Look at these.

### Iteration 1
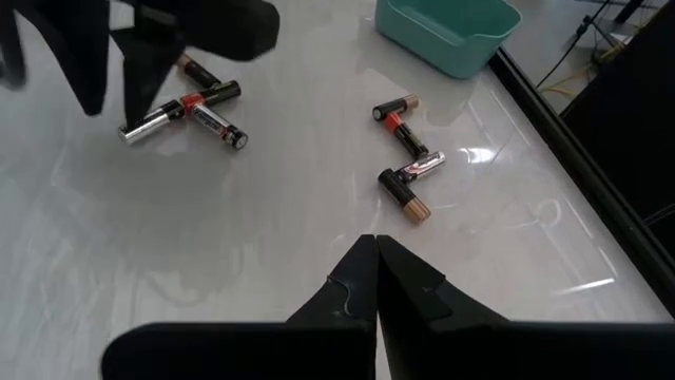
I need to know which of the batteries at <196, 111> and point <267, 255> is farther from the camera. batteries at <196, 111>

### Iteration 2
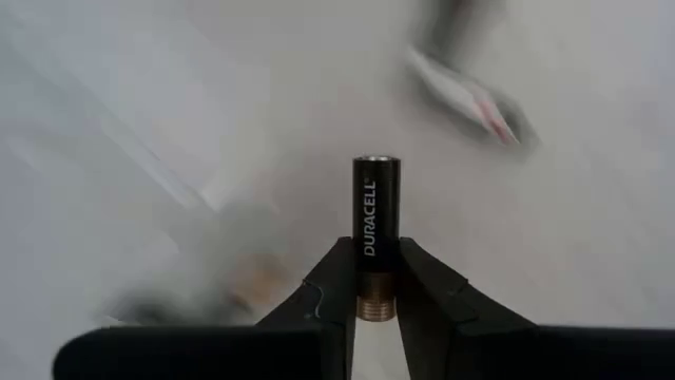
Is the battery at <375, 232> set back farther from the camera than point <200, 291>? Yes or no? No
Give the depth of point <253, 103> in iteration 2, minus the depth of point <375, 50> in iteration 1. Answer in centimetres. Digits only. -24.2
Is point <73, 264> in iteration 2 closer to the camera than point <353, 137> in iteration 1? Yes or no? Yes
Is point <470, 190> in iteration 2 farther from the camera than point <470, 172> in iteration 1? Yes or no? No
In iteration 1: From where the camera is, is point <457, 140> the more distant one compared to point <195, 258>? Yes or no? Yes
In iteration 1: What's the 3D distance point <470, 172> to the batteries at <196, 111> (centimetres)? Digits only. 23.7
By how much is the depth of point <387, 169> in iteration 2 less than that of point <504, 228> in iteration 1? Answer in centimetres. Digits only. 18.1
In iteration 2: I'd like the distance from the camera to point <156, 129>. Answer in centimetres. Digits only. 14.7
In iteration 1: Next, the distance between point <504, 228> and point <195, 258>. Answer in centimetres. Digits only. 23.3
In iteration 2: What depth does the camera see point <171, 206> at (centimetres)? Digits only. 14.7
